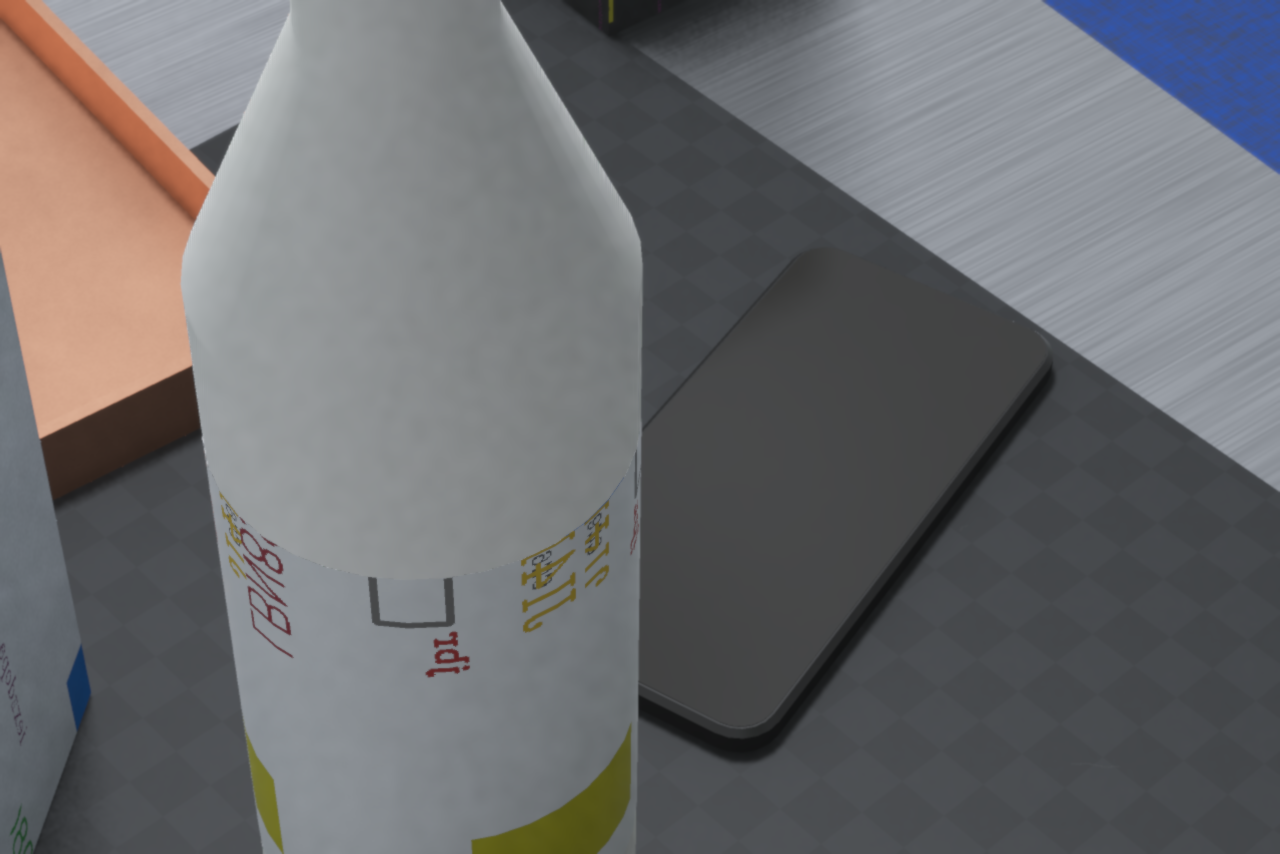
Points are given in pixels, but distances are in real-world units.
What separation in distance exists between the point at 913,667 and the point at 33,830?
199mm

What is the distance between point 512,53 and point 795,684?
0.24 m

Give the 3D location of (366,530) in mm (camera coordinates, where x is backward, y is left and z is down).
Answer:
(-464, 44, 17)

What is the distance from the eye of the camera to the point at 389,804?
0.52m

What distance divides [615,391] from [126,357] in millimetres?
278

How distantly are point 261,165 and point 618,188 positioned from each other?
333mm

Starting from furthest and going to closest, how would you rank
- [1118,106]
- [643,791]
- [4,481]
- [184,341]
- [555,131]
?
[1118,106]
[184,341]
[643,791]
[4,481]
[555,131]

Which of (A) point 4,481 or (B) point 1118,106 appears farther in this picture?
(B) point 1118,106

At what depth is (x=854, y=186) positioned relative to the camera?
771 mm

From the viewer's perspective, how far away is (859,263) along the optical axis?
0.74 meters

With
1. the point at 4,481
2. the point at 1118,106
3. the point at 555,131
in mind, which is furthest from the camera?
the point at 1118,106

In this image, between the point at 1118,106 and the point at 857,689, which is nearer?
the point at 857,689

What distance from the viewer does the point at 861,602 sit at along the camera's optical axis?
2.155ft

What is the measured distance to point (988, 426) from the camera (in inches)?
27.40

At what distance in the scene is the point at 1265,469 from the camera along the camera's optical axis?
2.294ft

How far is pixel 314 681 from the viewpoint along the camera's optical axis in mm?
498

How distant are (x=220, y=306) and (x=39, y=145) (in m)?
0.34

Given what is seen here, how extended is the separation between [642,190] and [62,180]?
0.508ft

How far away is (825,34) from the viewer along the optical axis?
0.82m

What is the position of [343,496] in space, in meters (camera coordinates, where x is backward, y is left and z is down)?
(-0.459, 0.048, 0.011)

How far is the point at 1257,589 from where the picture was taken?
67.1cm

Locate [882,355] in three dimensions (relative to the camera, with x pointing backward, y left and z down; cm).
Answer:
(-71.3, -6.0, -1.8)

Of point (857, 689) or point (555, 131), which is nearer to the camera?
point (555, 131)
